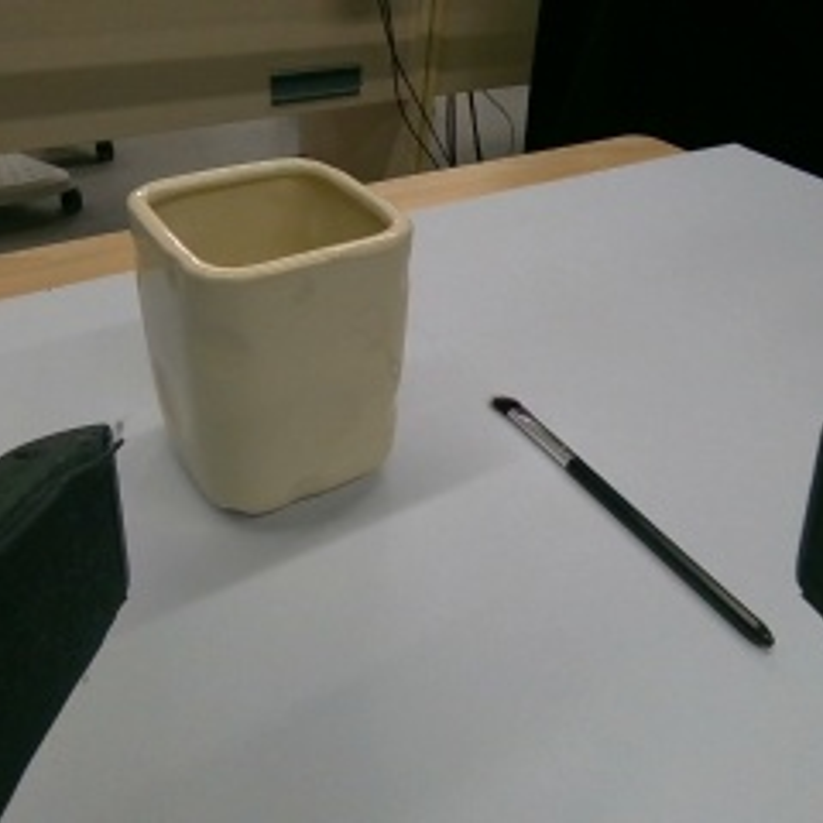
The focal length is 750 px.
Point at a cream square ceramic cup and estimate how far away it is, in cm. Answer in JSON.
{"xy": [269, 241], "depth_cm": 30.0}
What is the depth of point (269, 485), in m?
0.27
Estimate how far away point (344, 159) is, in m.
2.01
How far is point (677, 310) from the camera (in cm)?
43.2
